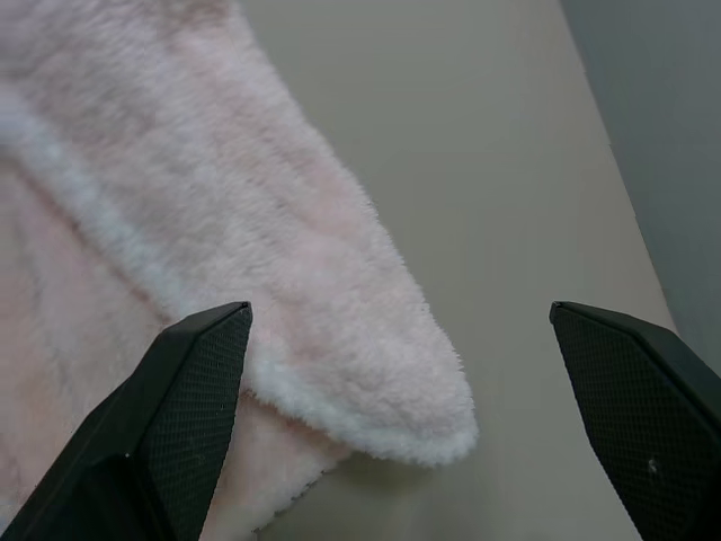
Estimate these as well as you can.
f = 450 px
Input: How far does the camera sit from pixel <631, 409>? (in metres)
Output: 0.072
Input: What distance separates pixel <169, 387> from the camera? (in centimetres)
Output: 6.4
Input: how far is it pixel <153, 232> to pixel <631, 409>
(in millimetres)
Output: 109
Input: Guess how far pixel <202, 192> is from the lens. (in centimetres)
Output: 12.0
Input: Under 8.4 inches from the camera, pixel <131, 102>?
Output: Yes.
